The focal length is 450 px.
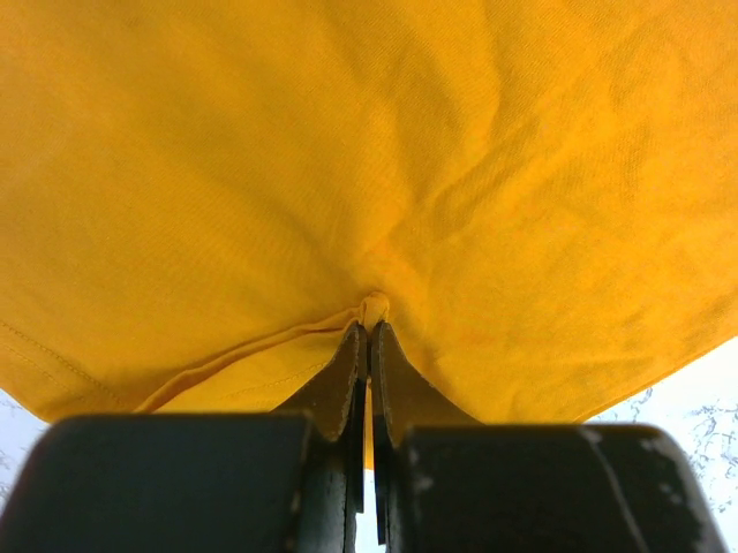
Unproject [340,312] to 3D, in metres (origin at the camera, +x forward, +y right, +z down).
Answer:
(0.153, -0.012, 0.012)

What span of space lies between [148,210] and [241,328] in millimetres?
49

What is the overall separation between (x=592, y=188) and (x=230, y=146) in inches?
4.16

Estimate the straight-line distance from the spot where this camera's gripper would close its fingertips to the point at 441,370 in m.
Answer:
0.032

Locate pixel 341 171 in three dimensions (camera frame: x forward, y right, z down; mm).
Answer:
(130, -10, -31)

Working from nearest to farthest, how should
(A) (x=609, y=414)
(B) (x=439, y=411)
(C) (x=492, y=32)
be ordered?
(B) (x=439, y=411) < (C) (x=492, y=32) < (A) (x=609, y=414)

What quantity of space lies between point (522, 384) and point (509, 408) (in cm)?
1.2

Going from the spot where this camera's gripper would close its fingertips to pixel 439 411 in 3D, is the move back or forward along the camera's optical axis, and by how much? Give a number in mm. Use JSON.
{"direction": "back", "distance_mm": 69}

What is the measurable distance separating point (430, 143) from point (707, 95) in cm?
7.4

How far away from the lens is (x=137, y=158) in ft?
0.429

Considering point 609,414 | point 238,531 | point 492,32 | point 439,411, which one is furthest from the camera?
point 609,414

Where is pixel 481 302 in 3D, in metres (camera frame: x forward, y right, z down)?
(0.151, 0.035, 0.008)

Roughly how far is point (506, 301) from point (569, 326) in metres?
0.024

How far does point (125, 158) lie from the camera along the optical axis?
131 mm

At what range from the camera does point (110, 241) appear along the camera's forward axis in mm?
144

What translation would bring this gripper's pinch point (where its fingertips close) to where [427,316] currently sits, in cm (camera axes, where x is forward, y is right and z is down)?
(0.4, 1.9, -0.6)

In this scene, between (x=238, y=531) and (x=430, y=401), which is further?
(x=430, y=401)

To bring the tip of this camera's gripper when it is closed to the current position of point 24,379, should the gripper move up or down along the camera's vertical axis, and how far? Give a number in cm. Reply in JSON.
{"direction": "down", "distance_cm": 1.9}

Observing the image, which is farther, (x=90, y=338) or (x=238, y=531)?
(x=90, y=338)

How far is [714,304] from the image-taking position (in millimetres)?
148

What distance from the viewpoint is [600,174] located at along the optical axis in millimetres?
130

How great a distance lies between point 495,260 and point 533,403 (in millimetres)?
62

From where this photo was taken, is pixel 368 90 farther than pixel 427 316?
No

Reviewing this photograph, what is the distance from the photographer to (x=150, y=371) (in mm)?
167

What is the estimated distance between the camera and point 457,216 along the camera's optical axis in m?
0.136

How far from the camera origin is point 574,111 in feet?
0.399

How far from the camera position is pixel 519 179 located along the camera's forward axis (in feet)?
0.429
